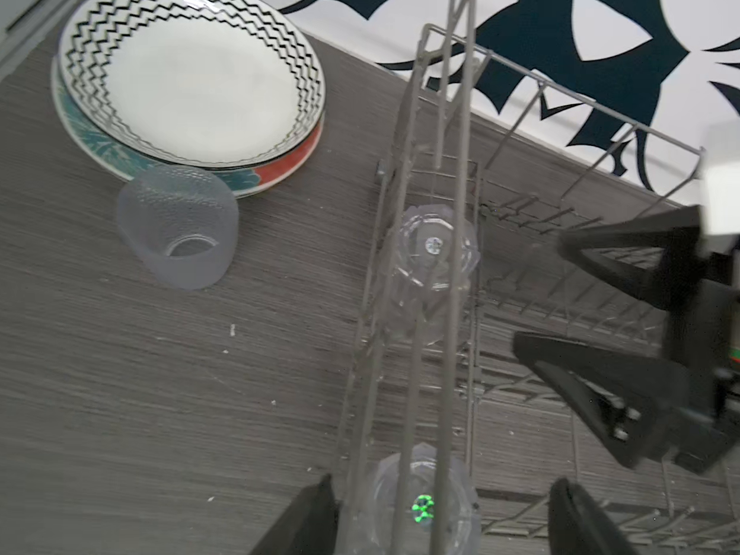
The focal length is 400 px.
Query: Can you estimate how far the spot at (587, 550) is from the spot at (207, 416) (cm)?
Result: 31.5
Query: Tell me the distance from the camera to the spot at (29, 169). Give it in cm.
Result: 38.0
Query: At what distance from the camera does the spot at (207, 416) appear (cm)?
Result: 33.0
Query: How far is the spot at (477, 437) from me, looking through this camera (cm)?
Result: 36.3
